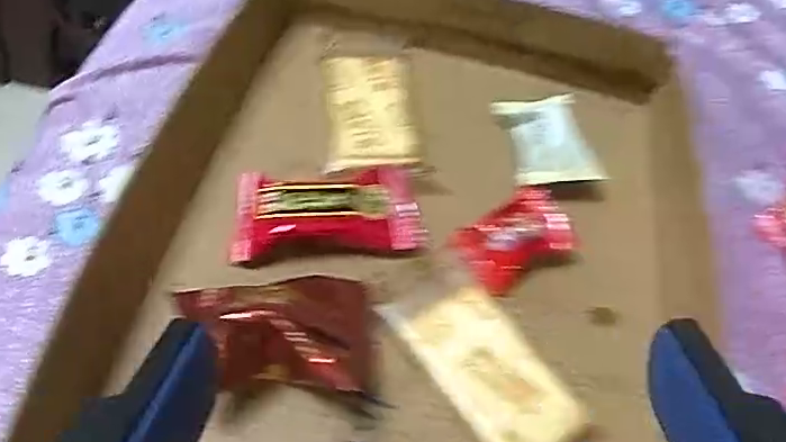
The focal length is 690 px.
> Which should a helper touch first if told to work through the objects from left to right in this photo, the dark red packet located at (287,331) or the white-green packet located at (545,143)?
the dark red packet
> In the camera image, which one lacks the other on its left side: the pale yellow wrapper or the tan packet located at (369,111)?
the tan packet
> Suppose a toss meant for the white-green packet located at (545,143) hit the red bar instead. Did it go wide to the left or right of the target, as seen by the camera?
left
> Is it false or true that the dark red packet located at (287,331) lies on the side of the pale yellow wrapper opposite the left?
false
